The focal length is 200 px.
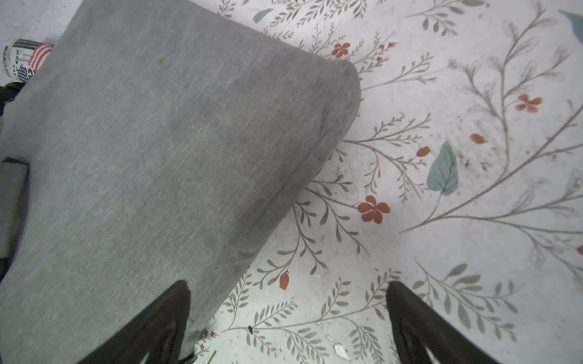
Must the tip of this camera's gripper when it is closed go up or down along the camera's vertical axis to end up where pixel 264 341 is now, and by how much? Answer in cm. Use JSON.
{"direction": "down", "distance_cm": 5.8}

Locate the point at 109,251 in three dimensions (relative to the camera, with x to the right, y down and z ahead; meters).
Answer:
(-0.131, 0.049, 0.149)

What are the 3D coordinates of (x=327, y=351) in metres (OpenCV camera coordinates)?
(0.025, 0.104, 0.132)

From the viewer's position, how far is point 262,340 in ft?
0.482

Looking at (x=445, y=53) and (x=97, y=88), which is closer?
(x=445, y=53)

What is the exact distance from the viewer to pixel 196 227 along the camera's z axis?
0.455 ft

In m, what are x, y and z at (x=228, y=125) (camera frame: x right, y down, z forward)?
(-0.042, -0.036, 0.144)

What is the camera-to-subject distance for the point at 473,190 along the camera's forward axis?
12.4cm

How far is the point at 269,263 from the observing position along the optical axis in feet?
0.513

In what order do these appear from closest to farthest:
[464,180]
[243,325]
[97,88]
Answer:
[464,180] < [243,325] < [97,88]

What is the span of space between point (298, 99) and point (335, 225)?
8.5 centimetres

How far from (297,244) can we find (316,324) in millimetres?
50

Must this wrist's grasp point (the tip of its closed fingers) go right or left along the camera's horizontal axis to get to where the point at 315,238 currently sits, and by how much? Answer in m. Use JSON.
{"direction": "right", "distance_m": 0.019}

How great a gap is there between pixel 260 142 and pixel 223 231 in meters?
0.060

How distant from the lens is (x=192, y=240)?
138 mm

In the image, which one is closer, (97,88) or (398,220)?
(398,220)

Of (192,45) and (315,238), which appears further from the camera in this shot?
(192,45)

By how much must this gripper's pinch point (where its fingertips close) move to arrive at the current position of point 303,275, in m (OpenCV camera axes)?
(0.010, 0.014, 0.051)

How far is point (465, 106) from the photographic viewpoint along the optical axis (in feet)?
0.442

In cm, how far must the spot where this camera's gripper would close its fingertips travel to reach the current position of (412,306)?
5.0

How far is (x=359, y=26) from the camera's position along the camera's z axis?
0.172m

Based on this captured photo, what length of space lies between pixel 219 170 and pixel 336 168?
0.278 ft

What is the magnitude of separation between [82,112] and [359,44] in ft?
0.873

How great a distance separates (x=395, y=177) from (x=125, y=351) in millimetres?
153

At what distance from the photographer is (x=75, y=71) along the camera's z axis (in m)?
0.222

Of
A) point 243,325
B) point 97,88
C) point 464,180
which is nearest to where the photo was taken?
point 464,180

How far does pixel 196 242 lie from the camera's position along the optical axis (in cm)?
13.7
